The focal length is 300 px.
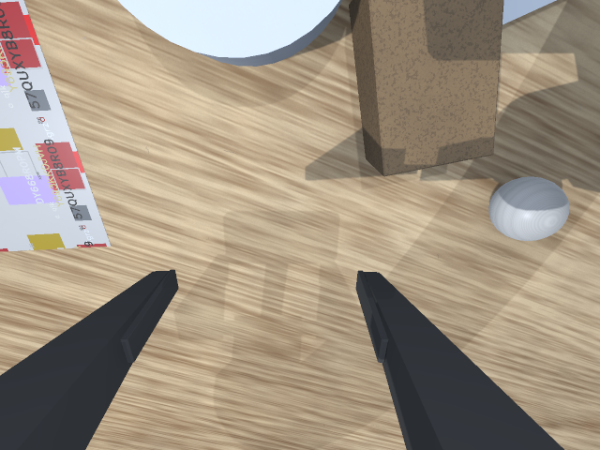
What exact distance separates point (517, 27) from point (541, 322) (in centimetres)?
22.7

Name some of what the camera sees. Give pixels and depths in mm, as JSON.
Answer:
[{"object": "ball", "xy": [529, 208], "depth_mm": 168}, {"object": "box", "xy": [427, 80], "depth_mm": 132}]

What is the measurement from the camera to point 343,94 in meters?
0.174

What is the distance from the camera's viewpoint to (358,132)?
18.3cm

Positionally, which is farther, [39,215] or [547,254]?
[547,254]

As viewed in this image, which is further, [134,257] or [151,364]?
[151,364]

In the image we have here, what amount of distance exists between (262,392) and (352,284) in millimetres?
144

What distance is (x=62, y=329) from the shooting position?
0.799ft

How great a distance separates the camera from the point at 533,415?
30.2cm

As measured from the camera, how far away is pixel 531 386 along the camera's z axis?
0.283m

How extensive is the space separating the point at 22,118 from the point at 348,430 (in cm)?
37.4

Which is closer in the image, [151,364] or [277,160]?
[277,160]

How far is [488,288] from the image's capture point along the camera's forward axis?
234mm

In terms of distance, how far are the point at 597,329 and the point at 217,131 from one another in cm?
34.8

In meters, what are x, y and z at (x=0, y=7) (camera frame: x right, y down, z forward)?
(-0.156, -0.113, 0.154)

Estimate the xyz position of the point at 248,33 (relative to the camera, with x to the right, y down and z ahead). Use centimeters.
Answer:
(-2.1, -7.8, 12.0)

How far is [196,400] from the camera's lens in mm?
283

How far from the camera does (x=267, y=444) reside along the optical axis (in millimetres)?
313
